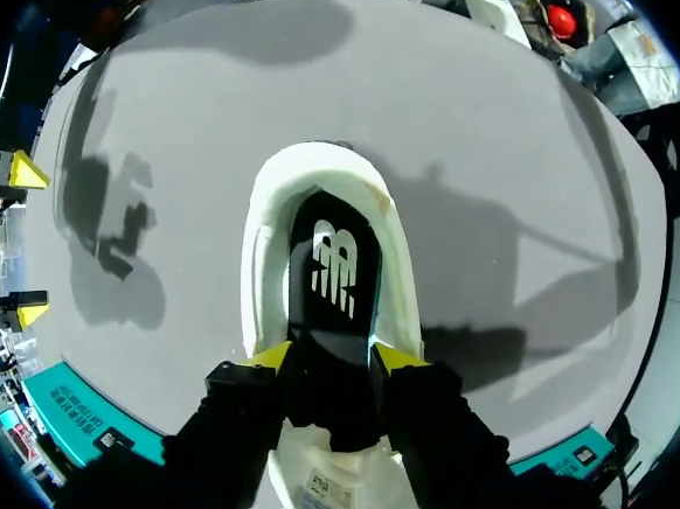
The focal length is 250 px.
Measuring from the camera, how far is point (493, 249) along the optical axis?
19.2 centimetres

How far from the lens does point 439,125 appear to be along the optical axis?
185 millimetres

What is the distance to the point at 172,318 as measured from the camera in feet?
0.659

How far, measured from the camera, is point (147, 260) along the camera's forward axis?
197 millimetres

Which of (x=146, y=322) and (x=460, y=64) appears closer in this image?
(x=460, y=64)

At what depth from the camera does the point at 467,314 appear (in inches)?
7.73

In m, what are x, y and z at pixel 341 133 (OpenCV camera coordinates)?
(0.001, -0.100, 0.187)

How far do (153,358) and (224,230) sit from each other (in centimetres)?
18.3

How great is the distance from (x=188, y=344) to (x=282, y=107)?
0.242 m

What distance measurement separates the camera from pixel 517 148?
0.184 metres

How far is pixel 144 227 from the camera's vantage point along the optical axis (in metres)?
0.195

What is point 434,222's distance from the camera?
0.627ft

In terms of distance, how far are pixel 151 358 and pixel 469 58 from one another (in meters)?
0.490

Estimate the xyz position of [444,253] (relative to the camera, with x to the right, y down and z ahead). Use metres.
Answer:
(0.087, 0.000, 0.193)

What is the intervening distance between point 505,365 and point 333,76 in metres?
0.335
